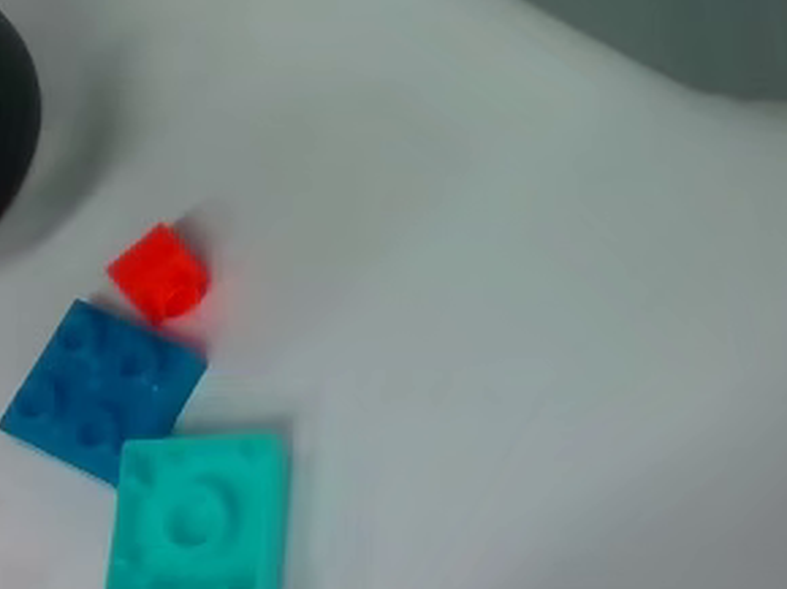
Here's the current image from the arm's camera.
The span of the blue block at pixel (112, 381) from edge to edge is 3.3 cm.
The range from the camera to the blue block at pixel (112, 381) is 33.4 cm.
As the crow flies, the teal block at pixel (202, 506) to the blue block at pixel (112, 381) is 3.5 cm.
